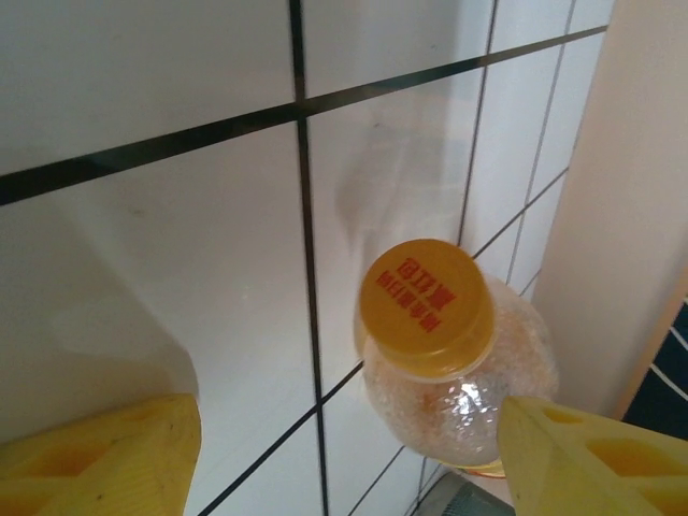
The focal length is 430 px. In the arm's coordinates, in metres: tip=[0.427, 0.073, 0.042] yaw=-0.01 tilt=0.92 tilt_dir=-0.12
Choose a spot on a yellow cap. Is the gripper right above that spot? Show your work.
Yellow cap: at (426, 303)
Spot straight below the gripper: (250, 353)
Error right in the picture: about 0.023 m
Error up in the picture: about 0.020 m
Picture right, in the arm's axes = (cos(yaw), sin(yaw)) = (cos(-0.01), sin(-0.01)) = (1.000, -0.010)
Picture up, in the arm's axes = (-sin(yaw), cos(yaw)) = (0.010, 1.000)
Move = error right * picture right + error up * picture up = 0.023 * (1.000, -0.010) + 0.020 * (0.010, 1.000) = (0.023, 0.020) m
Goal = tip + move = (0.427, 0.073) + (0.023, 0.020) = (0.450, 0.093) m
Length of the move = sqrt(0.023^2 + 0.020^2) = 0.030 m
Lined up (within 0.02 m)? 0.030 >= 0.02, so no
